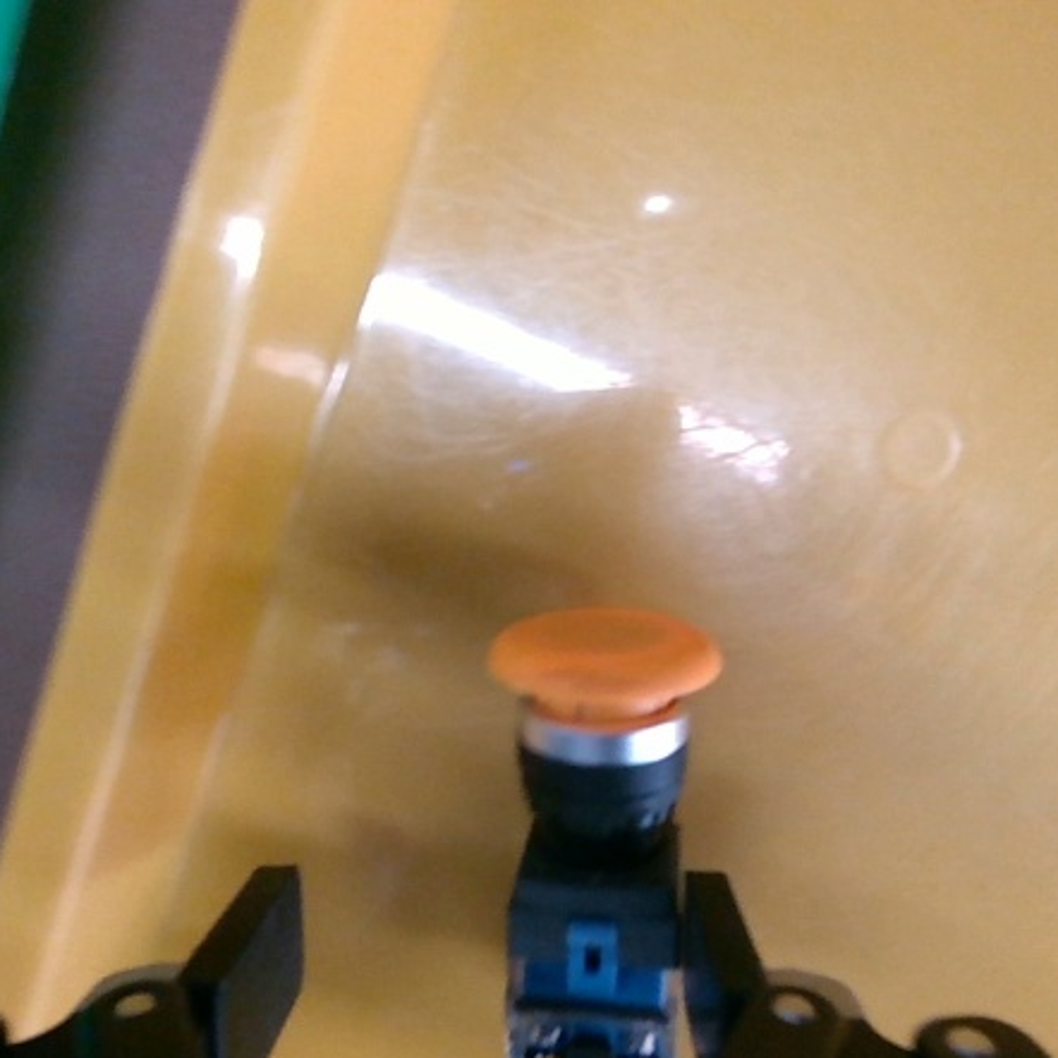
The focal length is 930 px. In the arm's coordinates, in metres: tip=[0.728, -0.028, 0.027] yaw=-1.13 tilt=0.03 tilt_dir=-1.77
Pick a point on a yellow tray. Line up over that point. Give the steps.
Yellow tray: pixel (937, 362)
Spot straight below the gripper: (497, 915)
Error right in the picture ≈ 0.084 m
Error up in the picture ≈ 0.096 m
Picture right, in the arm's axes = (cos(yaw), sin(yaw)) = (cos(-1.13), sin(-1.13)) = (0.427, -0.904)
Picture up, in the arm's axes = (-sin(yaw), cos(yaw)) = (0.904, 0.427)
Move = error right × picture right + error up × picture up = 0.084 × (0.427, -0.904) + 0.096 × (0.904, 0.427) = (0.123, -0.035) m
Goal = tip + move = (0.728, -0.028) + (0.123, -0.035) = (0.851, -0.063) m
Distance to move = √(0.123² + (-0.035)²) = 0.128 m
Lined up before moving (within 0.02 m)? 0.128 ≥ 0.02, so no
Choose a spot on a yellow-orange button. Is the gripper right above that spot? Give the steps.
Yellow-orange button: pixel (602, 791)
Spot straight below the gripper: (497, 915)
Error right in the picture ≈ 0.018 m
Error up in the picture ≈ 0.027 m
Picture right, in the arm's axes = (cos(yaw), sin(yaw)) = (cos(-1.13), sin(-1.13)) = (0.427, -0.904)
Picture up, in the arm's axes = (-sin(yaw), cos(yaw)) = (0.904, 0.427)
Move = error right × picture right + error up × picture up = 0.018 × (0.427, -0.904) + 0.027 × (0.904, 0.427) = (0.032, -0.005) m
Goal = tip + move = (0.728, -0.028) + (0.032, -0.005) = (0.760, -0.033) m
Distance to move = √(0.032² + (-0.005)²) = 0.032 m
Lined up (within 0.02 m)? 0.032 ≥ 0.02, so no
